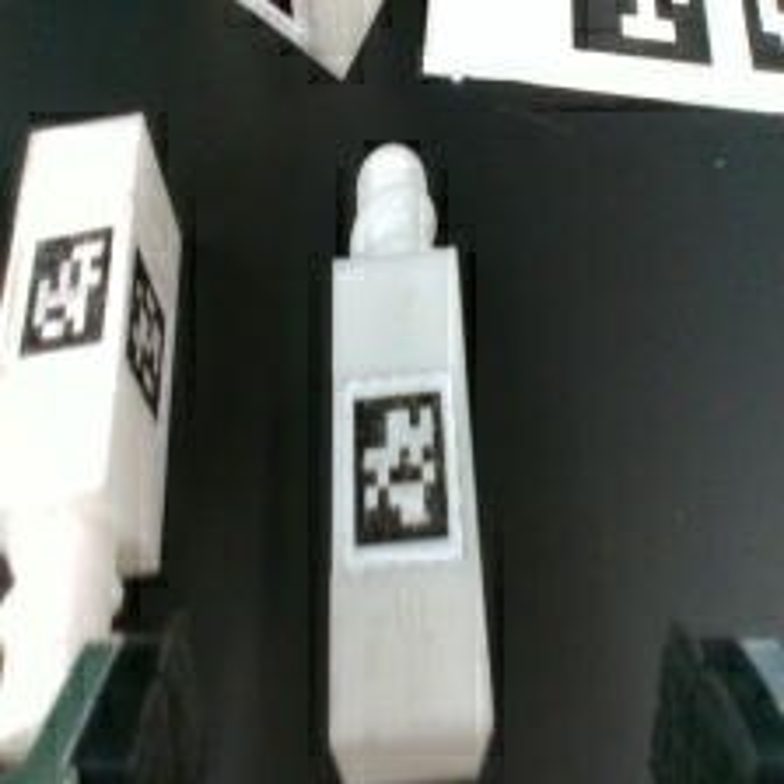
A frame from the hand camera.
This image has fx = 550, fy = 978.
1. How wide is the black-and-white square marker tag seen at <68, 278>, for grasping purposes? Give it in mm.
20
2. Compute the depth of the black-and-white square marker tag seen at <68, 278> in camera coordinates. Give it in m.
0.136
